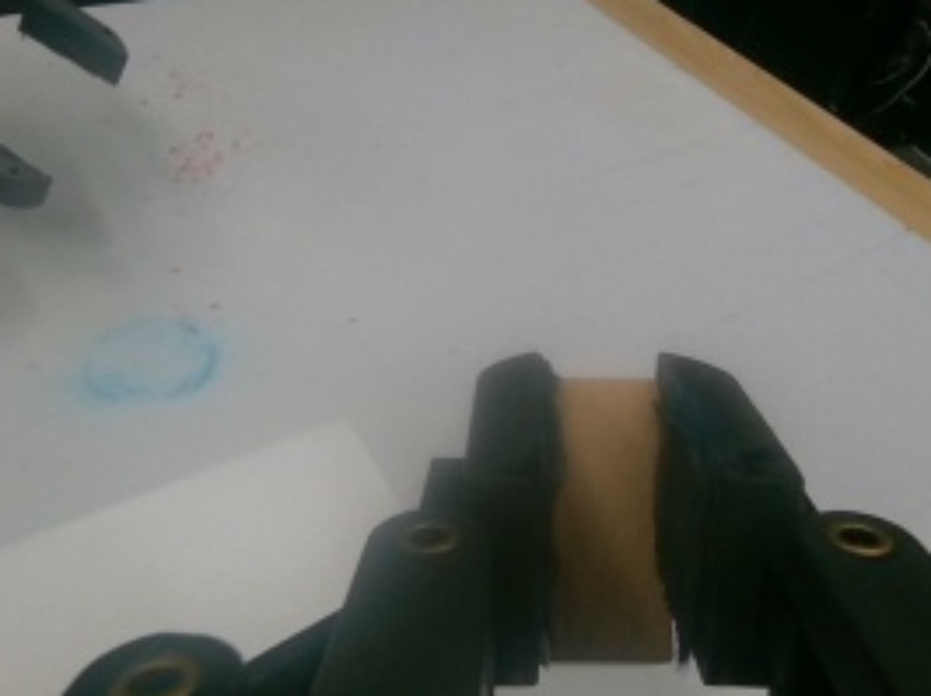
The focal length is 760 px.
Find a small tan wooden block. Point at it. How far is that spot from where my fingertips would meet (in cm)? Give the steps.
Where the fingertips would meet: at (597, 456), depth ≈ 11.2 cm
Small tan wooden block: at (607, 620), depth ≈ 9.3 cm
Forward = object depth - fingertip depth = 9.3 - 11.2 = -1.9 cm
Right of the fingertips ≈ 0.0 cm
Down from the fingertips ≈ 1.9 cm
Distance = √(forward² + right² + down²) = √((-1.9)² + 0.0² + 1.9²) = 2.7 cm
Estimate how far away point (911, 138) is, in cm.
174.5
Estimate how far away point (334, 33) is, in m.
0.474
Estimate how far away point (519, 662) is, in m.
0.081
